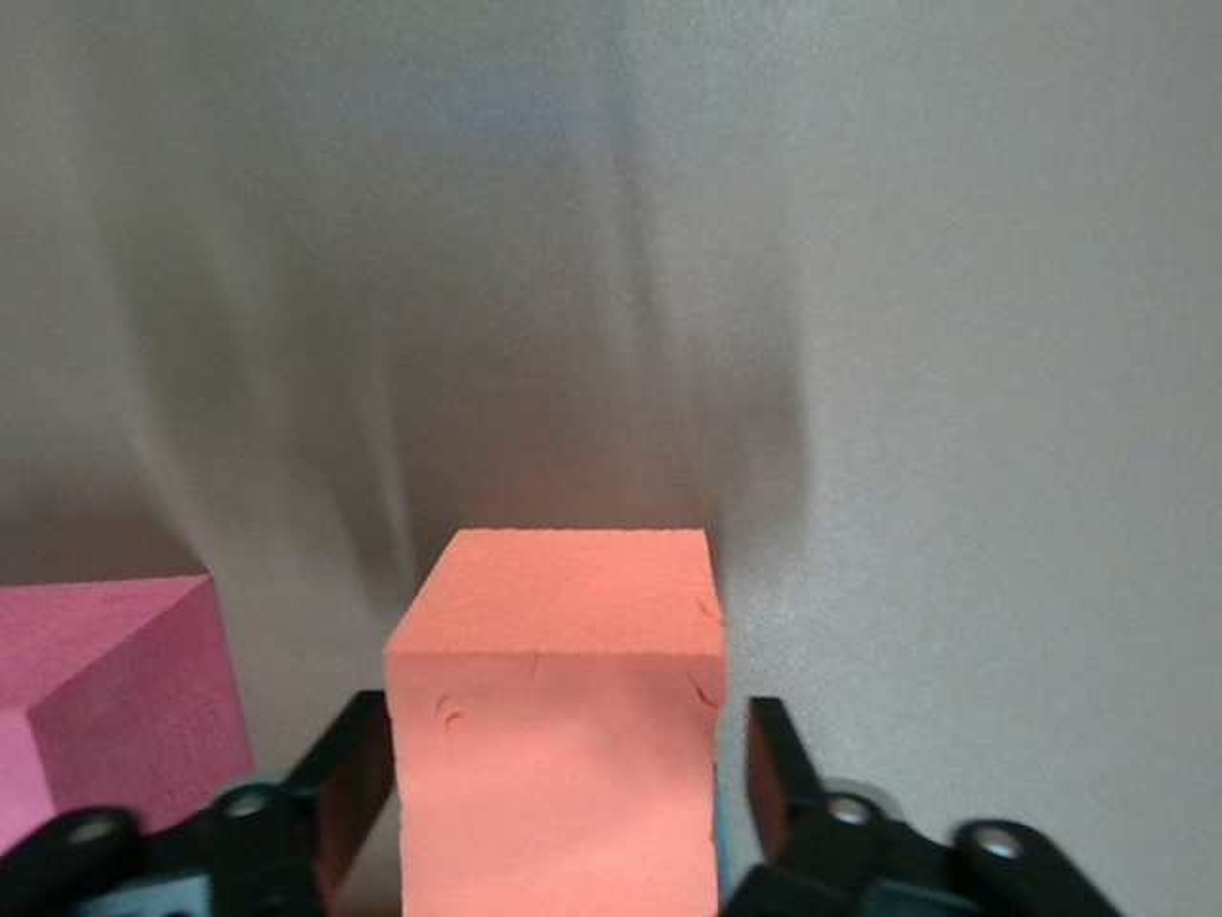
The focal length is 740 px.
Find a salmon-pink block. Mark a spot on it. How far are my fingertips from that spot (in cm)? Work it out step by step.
Where the fingertips would meet: pixel (570, 746), depth ≈ 16.4 cm
Salmon-pink block: pixel (558, 658), depth ≈ 11.7 cm
Forward = object depth - fingertip depth = 11.7 - 16.4 = -4.7 cm
Right of the fingertips ≈ 0.1 cm
Down from the fingertips ≈ -3.2 cm
Distance = √(forward² + right² + down²) = √((-4.7)² + 0.1² + (-3.2)²) = 5.7 cm
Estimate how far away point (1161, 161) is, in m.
0.153
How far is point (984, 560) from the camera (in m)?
0.177
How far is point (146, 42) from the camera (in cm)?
15.4
